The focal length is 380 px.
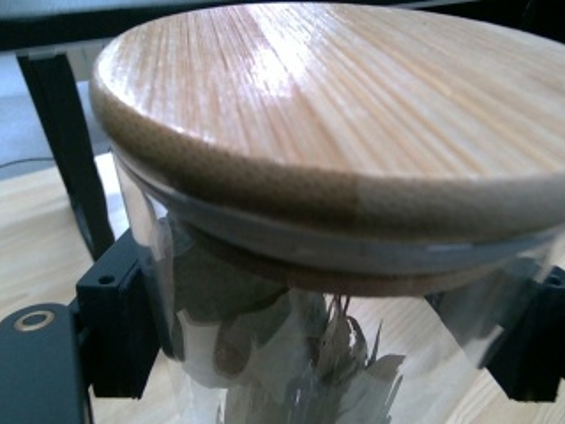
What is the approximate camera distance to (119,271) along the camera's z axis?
2.82 inches

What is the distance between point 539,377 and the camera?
7.6 cm

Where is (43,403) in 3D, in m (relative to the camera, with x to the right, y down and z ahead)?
(-0.030, 0.024, 0.047)

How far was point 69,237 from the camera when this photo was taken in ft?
1.278

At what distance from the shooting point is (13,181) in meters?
0.459

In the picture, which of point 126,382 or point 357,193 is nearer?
point 357,193

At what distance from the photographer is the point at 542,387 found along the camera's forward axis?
3.01 inches

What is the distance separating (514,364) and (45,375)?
0.083 m

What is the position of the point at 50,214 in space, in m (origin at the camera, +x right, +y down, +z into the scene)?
(-0.258, 0.003, 0.416)

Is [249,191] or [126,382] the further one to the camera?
[126,382]

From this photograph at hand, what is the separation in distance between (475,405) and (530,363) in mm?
220

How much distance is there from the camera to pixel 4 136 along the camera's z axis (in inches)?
70.08

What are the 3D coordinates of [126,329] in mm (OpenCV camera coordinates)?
(-28, 21, 68)

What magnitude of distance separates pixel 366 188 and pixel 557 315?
0.187 feet

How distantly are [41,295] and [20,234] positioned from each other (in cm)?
9.8

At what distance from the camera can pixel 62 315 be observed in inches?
2.58

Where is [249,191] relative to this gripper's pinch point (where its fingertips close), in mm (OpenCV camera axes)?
(-10, -10, -72)

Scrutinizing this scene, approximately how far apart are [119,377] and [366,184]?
6.1 centimetres

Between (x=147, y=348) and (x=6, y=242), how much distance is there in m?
0.398

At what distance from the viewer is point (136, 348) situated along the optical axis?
0.236 ft

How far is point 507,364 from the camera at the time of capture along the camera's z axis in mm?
79

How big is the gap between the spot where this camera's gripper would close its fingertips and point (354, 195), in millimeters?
73
